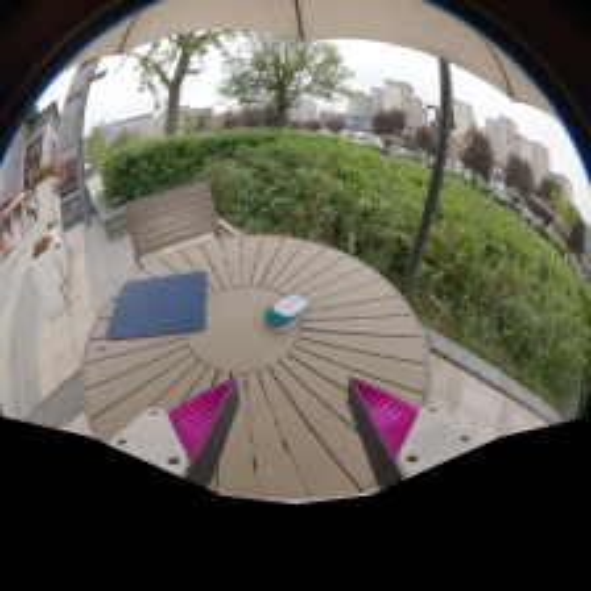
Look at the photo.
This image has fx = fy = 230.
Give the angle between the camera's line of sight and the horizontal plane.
41°

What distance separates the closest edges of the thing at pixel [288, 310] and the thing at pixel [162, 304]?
5.0 inches

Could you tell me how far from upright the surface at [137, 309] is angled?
88°

